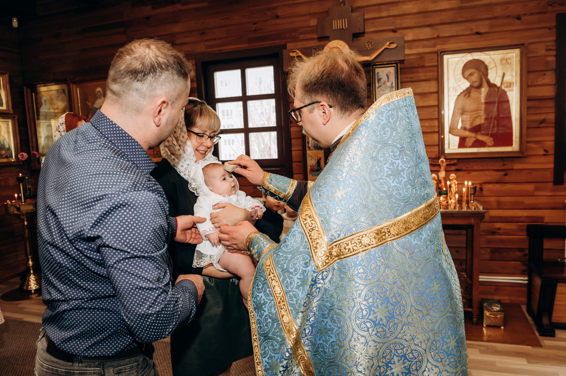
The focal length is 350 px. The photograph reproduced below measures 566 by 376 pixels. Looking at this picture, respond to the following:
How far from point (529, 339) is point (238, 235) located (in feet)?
10.2

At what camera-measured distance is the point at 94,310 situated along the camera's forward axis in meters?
1.04

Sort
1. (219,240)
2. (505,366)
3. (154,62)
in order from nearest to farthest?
(154,62) → (219,240) → (505,366)

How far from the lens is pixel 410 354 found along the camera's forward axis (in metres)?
1.16

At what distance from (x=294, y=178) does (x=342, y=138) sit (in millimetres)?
2954

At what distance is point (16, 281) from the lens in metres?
4.99

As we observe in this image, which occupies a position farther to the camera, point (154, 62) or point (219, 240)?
point (219, 240)

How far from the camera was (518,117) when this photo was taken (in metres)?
3.57

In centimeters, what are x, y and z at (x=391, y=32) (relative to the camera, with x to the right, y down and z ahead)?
(119, -171, 382)

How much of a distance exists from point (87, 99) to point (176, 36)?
1.64 metres

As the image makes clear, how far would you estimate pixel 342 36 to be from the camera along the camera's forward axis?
3.78 m

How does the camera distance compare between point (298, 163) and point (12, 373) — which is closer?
point (12, 373)

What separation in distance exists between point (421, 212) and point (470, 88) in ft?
9.99

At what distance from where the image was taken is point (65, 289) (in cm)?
104

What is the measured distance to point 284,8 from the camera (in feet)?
13.6

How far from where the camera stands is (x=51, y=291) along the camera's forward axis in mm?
1068

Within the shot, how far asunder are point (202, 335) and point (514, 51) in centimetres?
389

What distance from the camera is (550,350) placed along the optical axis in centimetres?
296

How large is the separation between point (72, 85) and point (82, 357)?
5026 millimetres

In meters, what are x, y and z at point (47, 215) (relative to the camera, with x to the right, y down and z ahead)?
(-0.69, 0.08, 1.02)

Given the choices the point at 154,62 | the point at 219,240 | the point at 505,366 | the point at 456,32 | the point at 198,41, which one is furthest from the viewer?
the point at 198,41

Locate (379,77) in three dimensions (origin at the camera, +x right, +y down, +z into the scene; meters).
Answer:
(1.05, -1.22, 3.81)

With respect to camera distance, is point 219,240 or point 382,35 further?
point 382,35
